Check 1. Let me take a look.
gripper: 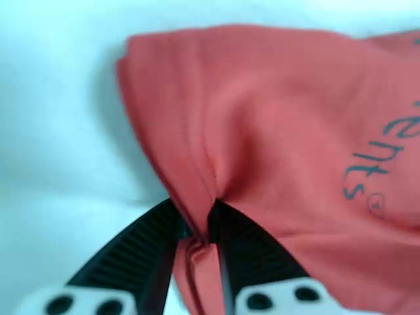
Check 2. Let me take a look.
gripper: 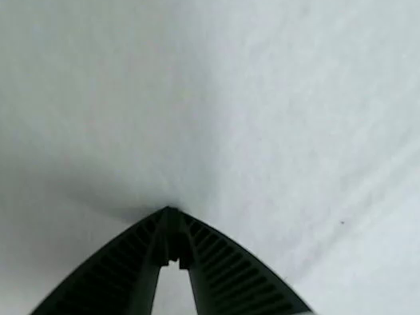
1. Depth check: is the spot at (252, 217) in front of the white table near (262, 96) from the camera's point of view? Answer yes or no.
No.
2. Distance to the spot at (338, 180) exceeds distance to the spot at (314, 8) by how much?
2.7 centimeters.
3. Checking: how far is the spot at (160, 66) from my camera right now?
12.1 centimeters.
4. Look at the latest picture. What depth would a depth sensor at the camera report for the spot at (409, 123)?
14.1 centimeters.
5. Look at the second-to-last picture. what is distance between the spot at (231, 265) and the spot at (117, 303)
3.3 centimeters.
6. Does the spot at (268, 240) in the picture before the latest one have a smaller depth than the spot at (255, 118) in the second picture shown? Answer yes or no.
Yes.
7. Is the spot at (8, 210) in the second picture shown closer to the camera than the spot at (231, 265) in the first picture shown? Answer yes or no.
No.
